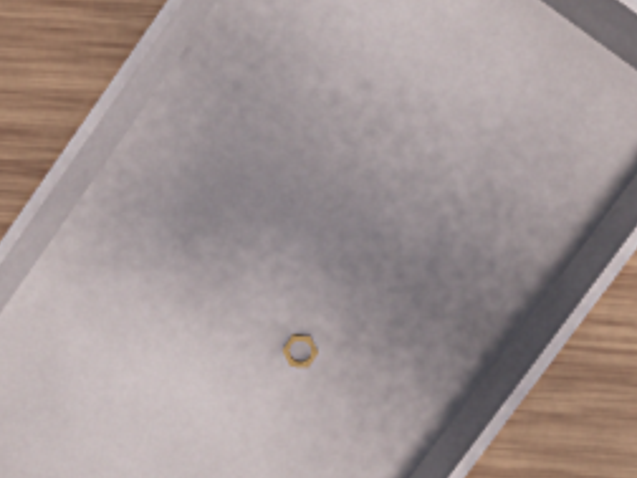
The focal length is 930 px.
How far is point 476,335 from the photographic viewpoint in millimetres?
382

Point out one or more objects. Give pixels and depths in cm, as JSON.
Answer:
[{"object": "nut", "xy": [294, 340], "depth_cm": 37.4}, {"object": "tray", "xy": [266, 196], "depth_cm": 38.1}]

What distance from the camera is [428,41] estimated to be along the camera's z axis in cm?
38.1

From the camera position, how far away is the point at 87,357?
380 millimetres

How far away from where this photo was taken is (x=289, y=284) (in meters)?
0.381

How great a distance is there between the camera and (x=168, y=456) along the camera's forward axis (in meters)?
0.381

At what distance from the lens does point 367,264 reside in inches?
15.02

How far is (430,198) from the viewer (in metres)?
0.382

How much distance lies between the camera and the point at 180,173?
380 mm
